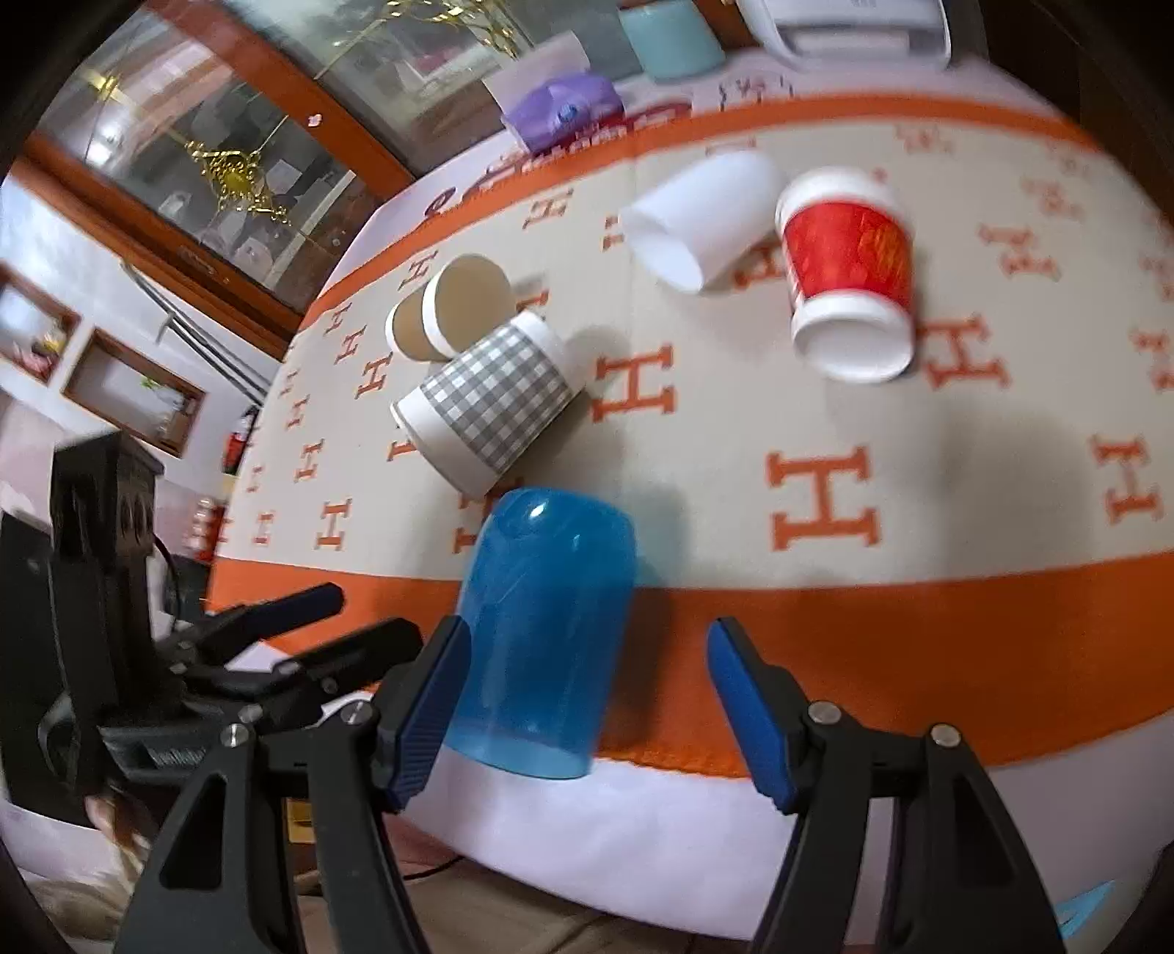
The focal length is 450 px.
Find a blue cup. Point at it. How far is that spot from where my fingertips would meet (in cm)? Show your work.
Where the fingertips would meet: at (592, 629), depth: about 12.9 cm
Blue cup: at (552, 574), depth: about 14.9 cm
Ahead = object depth - fingertip depth = 14.9 - 12.9 = 2.0 cm
Right of the fingertips: about -1.3 cm
Down from the fingertips: about -1.3 cm
Total distance = sqrt(ahead^2 + right^2 + down^2) = sqrt(2.0^2 + (-1.3)^2 + (-1.3)^2) = 2.7 cm
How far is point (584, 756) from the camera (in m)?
0.14
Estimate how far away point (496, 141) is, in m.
0.54
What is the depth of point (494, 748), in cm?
13.0
